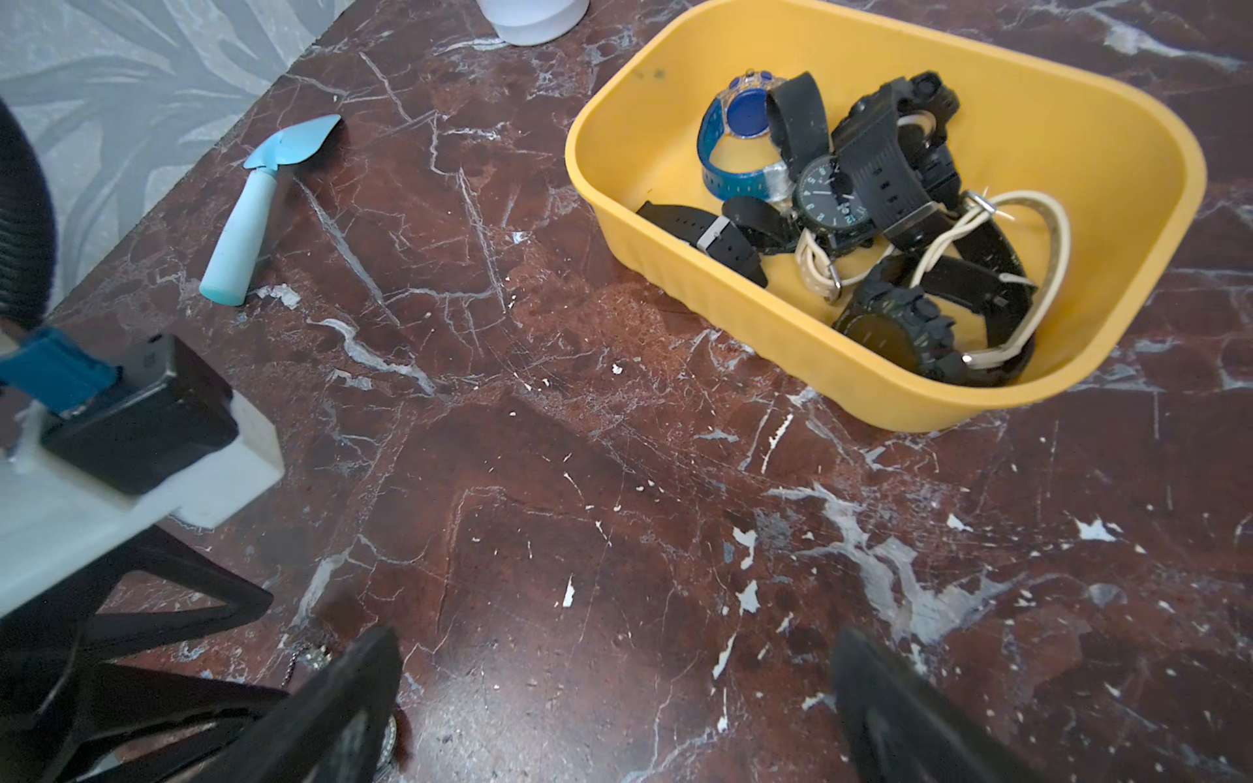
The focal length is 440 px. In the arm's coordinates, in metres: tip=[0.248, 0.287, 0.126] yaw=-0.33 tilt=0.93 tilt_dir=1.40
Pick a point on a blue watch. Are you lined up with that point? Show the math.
Blue watch: pixel (737, 109)
Spot straight below the gripper: (667, 635)
Error right in the image ≈ 0.059 m
Error up in the image ≈ 0.276 m
Image right, in the arm's axes = (cos(yaw), sin(yaw)) = (cos(-0.33), sin(-0.33)) = (0.946, -0.324)
Image up, in the arm's axes = (-sin(yaw), cos(yaw)) = (0.324, 0.946)
Move = error right × image right + error up × image up = 0.059 × (0.946, -0.324) + 0.276 × (0.324, 0.946) = (0.145, 0.242) m
New position = tip + move = (0.248, 0.287) + (0.145, 0.242) = (0.393, 0.529) m
Length of the move = √(0.145² + 0.242²) = 0.282 m
Lined up (within 0.02 m)? 0.282 ≥ 0.02, so no
